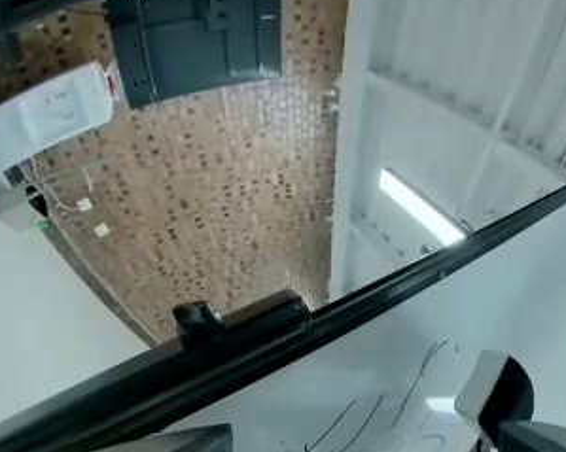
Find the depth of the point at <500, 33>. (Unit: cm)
126.6 cm
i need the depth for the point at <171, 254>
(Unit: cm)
259.0 cm
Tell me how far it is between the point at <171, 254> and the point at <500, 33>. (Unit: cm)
293.6 cm
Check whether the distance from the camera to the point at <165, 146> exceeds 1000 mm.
Yes
